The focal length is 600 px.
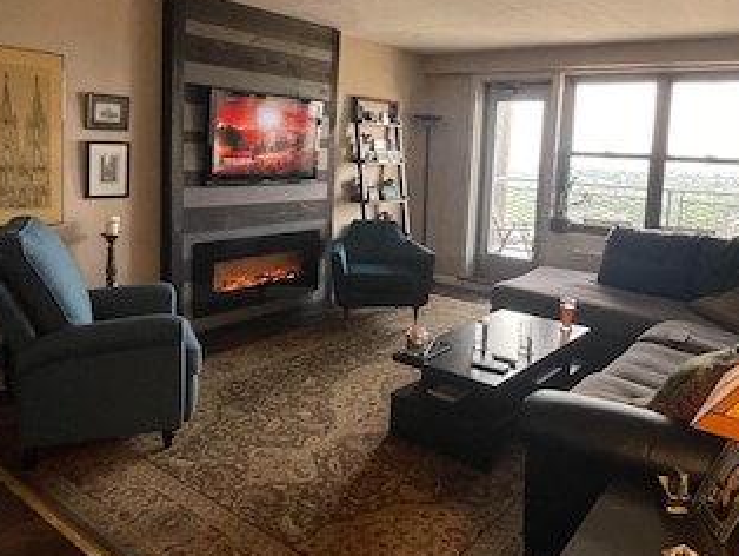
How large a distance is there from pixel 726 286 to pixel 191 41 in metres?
4.02

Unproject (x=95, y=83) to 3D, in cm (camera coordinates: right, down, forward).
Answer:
(-166, -120, 360)

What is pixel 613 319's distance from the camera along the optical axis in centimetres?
389

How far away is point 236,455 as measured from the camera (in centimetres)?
289

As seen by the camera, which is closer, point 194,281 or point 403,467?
point 403,467

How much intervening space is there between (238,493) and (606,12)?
12.1ft

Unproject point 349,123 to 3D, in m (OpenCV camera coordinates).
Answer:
(-0.17, -1.45, 5.38)

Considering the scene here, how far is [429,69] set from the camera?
6.06 meters

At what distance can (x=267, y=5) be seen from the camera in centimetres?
419

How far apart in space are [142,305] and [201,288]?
92 cm

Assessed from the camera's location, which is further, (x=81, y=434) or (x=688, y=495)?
(x=81, y=434)

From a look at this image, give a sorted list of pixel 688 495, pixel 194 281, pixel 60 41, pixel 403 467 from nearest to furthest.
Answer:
1. pixel 688 495
2. pixel 403 467
3. pixel 60 41
4. pixel 194 281

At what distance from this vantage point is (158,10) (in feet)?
12.5

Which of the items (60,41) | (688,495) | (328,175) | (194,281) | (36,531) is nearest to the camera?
(688,495)

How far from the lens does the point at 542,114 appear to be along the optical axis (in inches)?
225

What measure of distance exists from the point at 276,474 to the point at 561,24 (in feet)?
12.1

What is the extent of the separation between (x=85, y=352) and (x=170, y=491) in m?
0.67

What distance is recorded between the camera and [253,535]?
7.72ft

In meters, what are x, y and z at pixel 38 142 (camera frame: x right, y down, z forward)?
(-1.86, -0.79, 3.40)

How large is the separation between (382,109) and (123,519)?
426cm

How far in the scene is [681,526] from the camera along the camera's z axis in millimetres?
1514

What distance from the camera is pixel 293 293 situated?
5.04 m

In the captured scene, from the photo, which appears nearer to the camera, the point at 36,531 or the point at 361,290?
the point at 36,531
